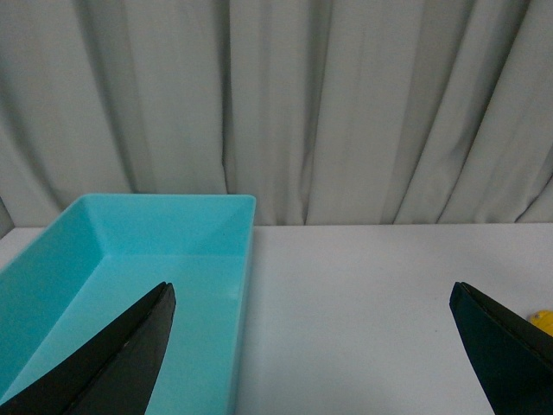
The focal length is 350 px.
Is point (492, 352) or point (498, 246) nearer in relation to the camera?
point (492, 352)

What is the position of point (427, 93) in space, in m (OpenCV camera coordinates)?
(0.210, -0.165, 0.476)

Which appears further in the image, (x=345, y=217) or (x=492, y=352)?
(x=345, y=217)

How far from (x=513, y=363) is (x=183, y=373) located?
1.114 ft

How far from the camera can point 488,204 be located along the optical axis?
577mm

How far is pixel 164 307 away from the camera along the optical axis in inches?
3.65

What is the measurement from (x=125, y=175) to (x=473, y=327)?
51.8 cm

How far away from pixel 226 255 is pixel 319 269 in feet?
0.45

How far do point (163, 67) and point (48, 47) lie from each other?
0.14 meters

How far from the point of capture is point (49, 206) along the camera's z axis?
1.825ft

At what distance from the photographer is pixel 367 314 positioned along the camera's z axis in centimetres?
43.2

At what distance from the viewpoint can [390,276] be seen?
1.607 ft

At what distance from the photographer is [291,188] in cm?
55.0

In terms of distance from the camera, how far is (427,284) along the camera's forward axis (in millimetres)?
477

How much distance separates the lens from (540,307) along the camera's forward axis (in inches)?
17.48

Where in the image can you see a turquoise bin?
[155, 227]

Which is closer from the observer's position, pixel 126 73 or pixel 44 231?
pixel 44 231

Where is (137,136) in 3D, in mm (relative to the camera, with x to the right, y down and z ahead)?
(-201, -111, 497)
